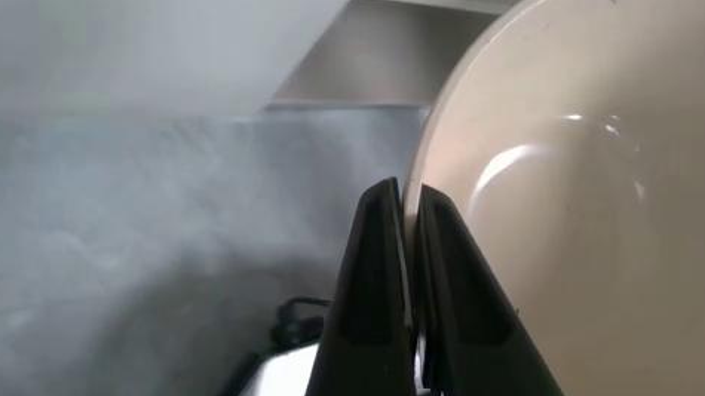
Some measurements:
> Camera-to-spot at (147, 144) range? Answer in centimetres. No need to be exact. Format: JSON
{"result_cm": 72}
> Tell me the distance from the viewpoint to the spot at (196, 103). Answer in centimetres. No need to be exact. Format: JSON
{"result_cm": 60}
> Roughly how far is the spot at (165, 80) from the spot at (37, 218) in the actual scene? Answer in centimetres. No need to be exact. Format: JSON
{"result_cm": 29}
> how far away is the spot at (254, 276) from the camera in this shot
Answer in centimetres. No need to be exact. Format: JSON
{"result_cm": 76}
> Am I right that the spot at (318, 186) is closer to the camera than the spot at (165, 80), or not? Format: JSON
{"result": false}
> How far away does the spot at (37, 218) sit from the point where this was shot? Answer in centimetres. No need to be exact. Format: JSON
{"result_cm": 64}
